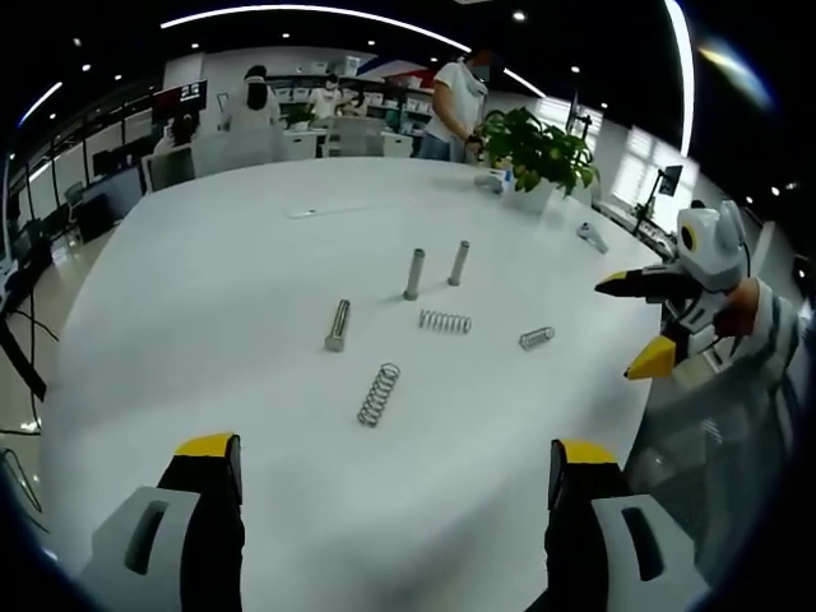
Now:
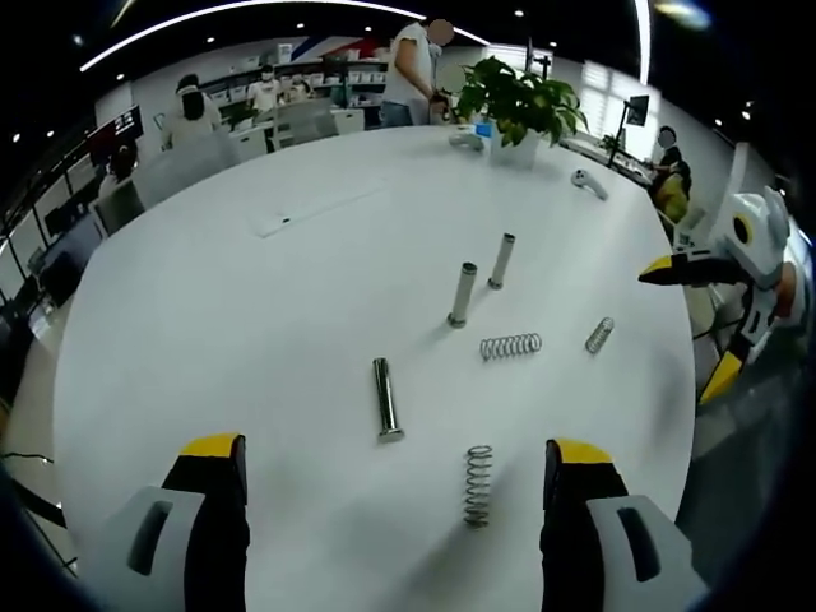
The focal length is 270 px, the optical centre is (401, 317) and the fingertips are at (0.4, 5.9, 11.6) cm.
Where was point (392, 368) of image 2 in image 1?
[351, 307]
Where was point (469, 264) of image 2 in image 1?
[420, 250]
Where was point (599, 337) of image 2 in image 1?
[536, 338]
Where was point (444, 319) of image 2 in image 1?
[401, 293]
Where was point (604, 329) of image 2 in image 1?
[544, 335]
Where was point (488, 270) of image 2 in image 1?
[448, 270]
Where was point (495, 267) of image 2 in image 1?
[453, 268]
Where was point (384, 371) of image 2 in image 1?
[344, 307]
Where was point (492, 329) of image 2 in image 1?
[436, 308]
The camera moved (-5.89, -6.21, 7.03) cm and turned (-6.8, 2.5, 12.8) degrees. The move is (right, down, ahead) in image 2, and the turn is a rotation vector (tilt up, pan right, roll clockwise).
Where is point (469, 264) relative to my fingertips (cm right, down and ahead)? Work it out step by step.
In image 1: (420, 250)
Lens distortion: small
With the camera's turn undone = (420, 250) rotated by (6.8, -2.5, -12.8) degrees = (389, 214)
Shift in x = 389 - 469 = -80 px
Pixels from centre = 389 - 401 = -12 px
Depth = (focal length * move right - pixels from centre * move ahead) / shift = (270 * (-5.89) - (-12) * 7.03) / (-80) = (-1590.3 - (-84.36)) / (-80) = -1505.94 / (-80) = 18.8 cm
Right of the camera ~ 4.9 cm
Down from the camera ~ -3.9 cm
Offset = (right, down, depth) - fingertips = (4.9, -3.9, 18.8) - (0.4, 5.9, 11.6) = (4.5, -9.8, 7.2) cm
Would closing now pinch that exact spot? no
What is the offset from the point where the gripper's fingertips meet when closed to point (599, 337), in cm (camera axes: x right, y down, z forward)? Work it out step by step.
In image 1: (536, 338)
Lens distortion: too large to triangulate
Depth by eye ~ 20.9 cm
Right of the camera ~ 19.1 cm
Down from the camera ~ 1.9 cm
Offset = (right, down, depth) - fingertips = (19.1, 1.9, 20.9) - (0.4, 5.9, 11.6) = (18.7, -4.0, 9.3) cm
Would closing now pinch that exact spot? no
